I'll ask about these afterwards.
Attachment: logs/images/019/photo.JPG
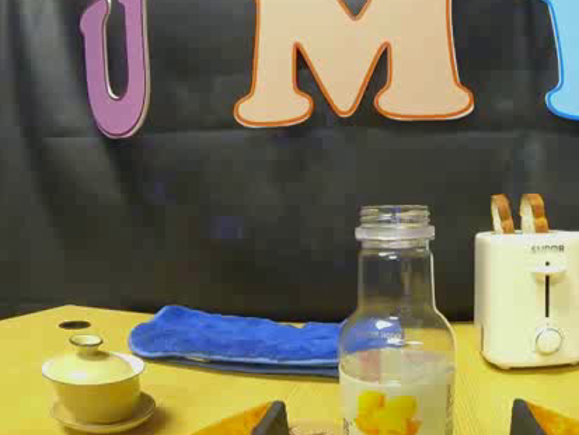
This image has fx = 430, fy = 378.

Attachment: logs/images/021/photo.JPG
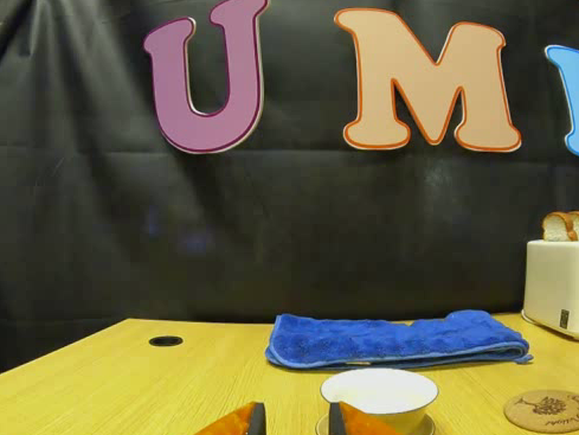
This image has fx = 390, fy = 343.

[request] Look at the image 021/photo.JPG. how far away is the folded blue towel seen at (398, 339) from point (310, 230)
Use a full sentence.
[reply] The distance separating point (310, 230) and the folded blue towel seen at (398, 339) is roughly 283 mm.
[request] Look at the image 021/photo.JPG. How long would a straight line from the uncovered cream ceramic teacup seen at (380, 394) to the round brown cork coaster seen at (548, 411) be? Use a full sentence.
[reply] The real-world distance between the uncovered cream ceramic teacup seen at (380, 394) and the round brown cork coaster seen at (548, 411) is approximately 173 mm.
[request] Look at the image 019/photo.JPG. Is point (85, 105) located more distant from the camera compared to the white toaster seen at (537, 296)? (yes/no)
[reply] yes
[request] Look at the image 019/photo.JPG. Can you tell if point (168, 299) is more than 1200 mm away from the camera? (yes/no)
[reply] no
